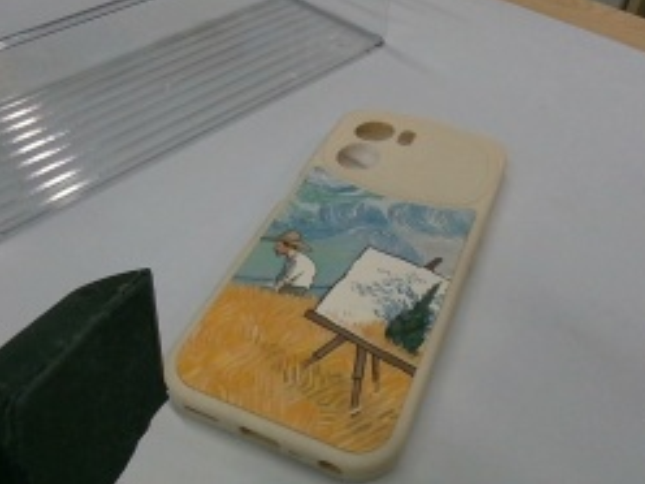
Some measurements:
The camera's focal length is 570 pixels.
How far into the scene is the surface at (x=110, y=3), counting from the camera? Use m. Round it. The camera is 0.22 m from the surface at (x=110, y=3).
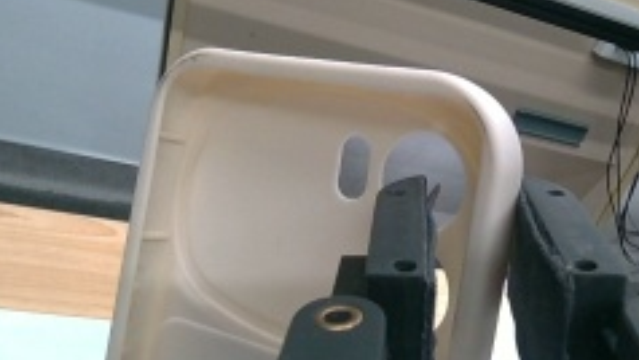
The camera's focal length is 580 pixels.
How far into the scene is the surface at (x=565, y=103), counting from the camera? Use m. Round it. The camera is 1.37 m from the surface at (x=565, y=103).
